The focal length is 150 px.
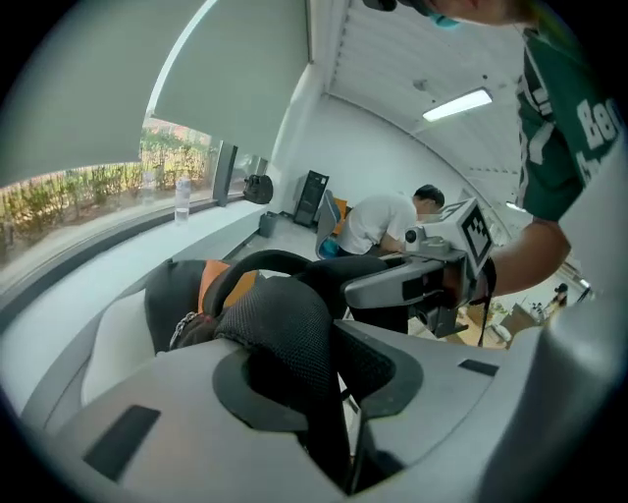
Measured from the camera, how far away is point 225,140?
86.7 centimetres

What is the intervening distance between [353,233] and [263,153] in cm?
159.8

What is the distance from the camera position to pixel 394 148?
2.898 m

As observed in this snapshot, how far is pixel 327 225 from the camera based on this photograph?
929mm

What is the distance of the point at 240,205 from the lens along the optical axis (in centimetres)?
156.9

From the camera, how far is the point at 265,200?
195.9 cm

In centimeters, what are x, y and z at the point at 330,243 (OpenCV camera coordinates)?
(11.8, -3.1, 112.3)

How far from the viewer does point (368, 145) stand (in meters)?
2.907

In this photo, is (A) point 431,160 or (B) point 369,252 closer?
(B) point 369,252

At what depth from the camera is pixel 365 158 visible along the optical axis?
303.3 cm

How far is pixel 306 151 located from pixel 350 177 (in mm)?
1164

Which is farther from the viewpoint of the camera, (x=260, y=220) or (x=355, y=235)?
(x=260, y=220)

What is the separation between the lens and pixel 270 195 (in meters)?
2.016

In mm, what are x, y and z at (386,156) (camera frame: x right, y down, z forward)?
(1689, -2144, 2990)

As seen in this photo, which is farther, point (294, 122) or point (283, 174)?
point (283, 174)

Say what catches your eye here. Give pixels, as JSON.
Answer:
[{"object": "white seat", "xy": [117, 334]}]

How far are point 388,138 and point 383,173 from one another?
0.872 metres

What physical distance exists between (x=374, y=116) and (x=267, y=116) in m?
2.798
